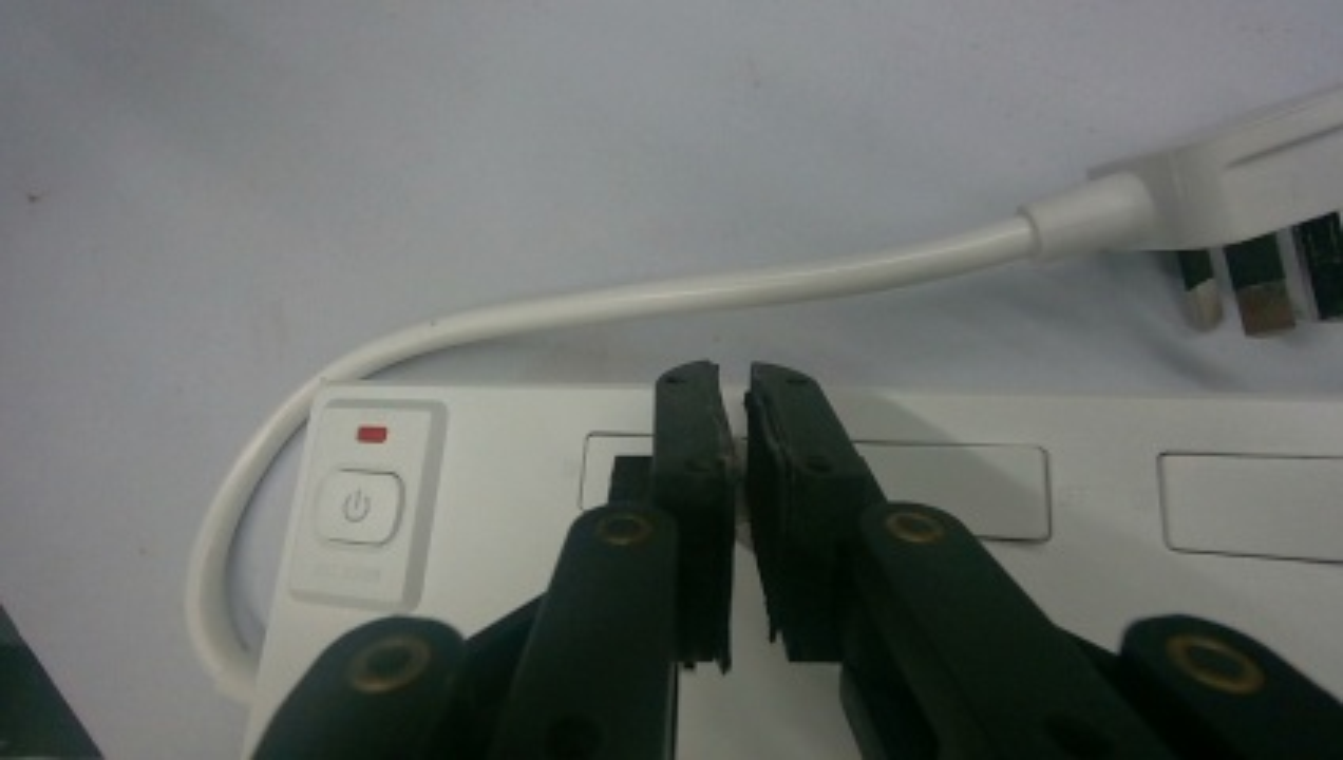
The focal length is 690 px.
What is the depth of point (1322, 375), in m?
0.12
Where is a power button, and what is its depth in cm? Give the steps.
Location: (356, 495)
Edges: (359, 473), (359, 543)
Apparent span = 543 - 473 = 70 px
Actual span ≈ 1.3 cm
Distance = focal length · actual span / apparent span = 690 · 1.3 / 70 = 12.8 cm
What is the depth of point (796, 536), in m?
0.07
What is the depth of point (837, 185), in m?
0.15
